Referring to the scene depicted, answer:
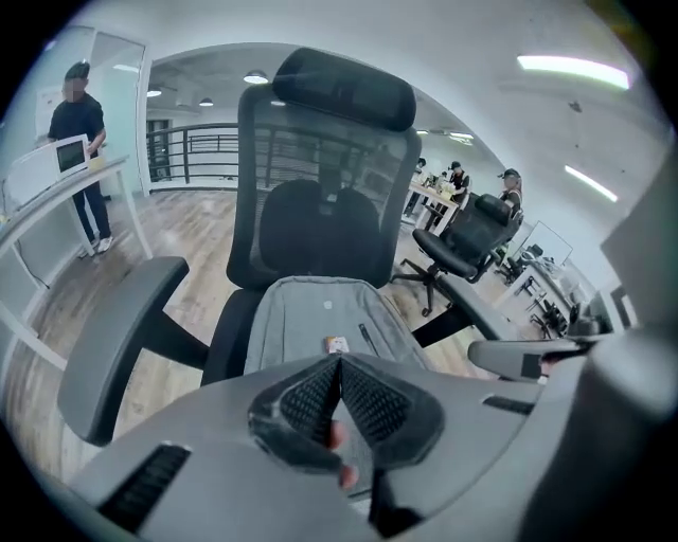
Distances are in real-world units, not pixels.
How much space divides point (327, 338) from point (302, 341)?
0.051 m

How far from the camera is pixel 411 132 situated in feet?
1.200

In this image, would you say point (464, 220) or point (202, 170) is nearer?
point (464, 220)

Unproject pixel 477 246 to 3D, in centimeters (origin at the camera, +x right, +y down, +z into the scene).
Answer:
(112.9, -22.3, 106.1)

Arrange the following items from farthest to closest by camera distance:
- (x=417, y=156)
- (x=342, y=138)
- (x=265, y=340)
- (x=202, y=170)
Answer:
(x=202, y=170)
(x=417, y=156)
(x=342, y=138)
(x=265, y=340)

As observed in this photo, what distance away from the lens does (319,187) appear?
14.27 inches

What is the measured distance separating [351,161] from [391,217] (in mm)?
189

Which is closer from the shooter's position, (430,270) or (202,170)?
(430,270)

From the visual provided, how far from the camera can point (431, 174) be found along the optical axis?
1.697 m

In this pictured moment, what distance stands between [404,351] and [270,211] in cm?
42.4

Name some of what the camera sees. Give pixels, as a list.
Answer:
- standing person (78, 114)

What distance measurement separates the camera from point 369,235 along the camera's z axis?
433 mm

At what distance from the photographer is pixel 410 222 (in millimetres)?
2899

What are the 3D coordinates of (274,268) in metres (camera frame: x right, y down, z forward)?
(-0.164, -0.013, 0.394)

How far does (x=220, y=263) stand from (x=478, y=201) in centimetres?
215.5

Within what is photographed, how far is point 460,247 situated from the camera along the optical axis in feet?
3.833

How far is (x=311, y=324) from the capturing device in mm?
330

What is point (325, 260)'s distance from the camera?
16.78 inches
